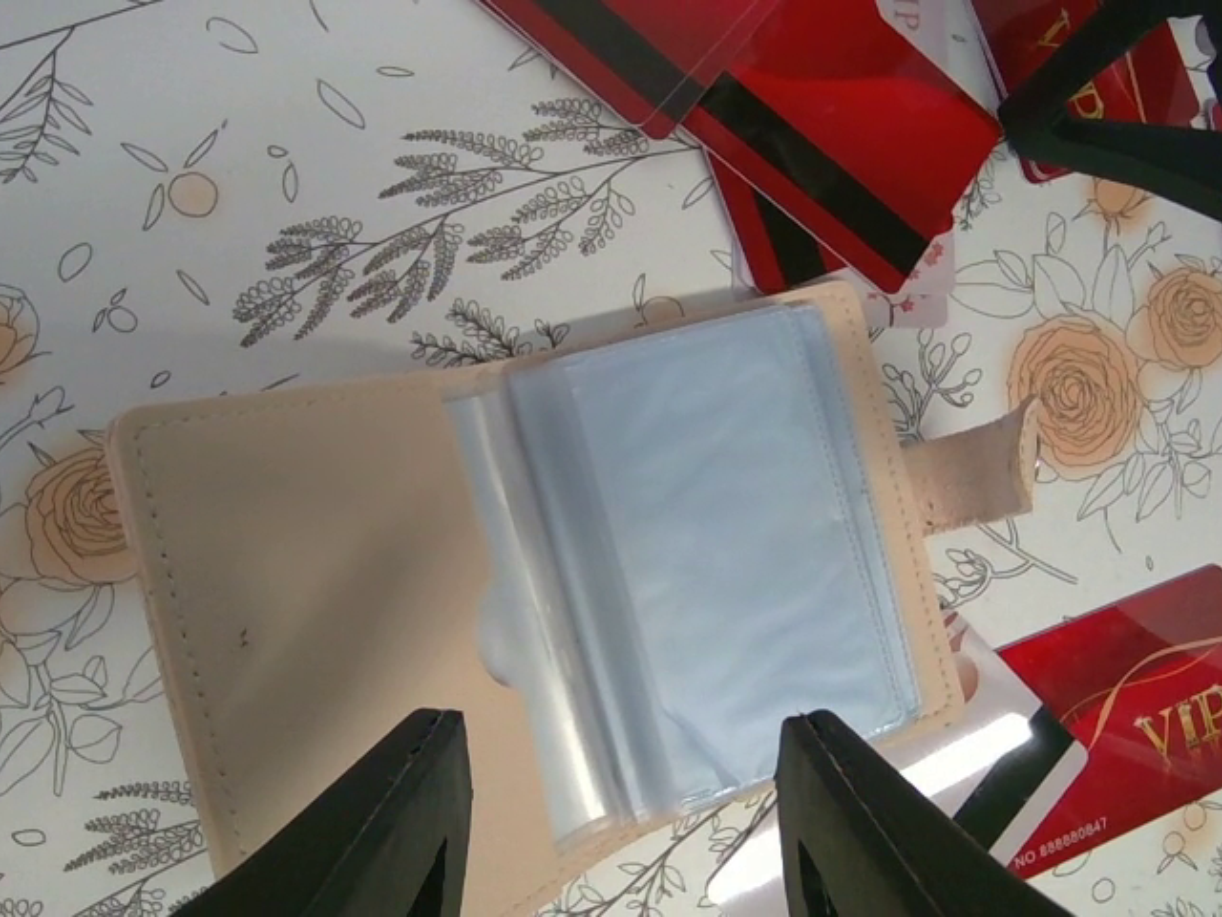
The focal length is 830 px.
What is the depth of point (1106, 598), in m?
0.203
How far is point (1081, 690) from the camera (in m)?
0.201
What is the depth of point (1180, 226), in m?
0.214
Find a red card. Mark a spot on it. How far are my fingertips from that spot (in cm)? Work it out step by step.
Where the fingertips would meet: at (628, 755), depth ≈ 9.5 cm
Red card: at (1140, 673), depth ≈ 20.4 cm
Ahead = object depth − fingertip depth = 20.4 − 9.5 = 10.9 cm
Right of the fingertips ≈ 13.0 cm
Down from the fingertips ≈ 2.0 cm
Straight-line distance = √(ahead² + right² + down²) = √(10.9² + 13.0² + 2.0²) = 17.1 cm
